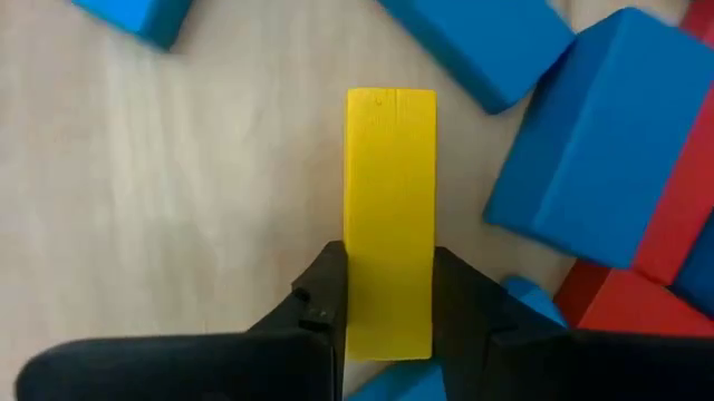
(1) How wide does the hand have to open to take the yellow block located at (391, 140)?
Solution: Around 0.02 m, I'd say.
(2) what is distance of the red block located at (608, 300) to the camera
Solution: Close to 0.10 m.
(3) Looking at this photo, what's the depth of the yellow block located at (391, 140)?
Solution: It's roughly 0.09 m from the lens.
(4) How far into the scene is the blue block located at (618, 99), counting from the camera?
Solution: Looks like 0.09 m.
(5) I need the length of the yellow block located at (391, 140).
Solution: I'd guess 0.07 m.
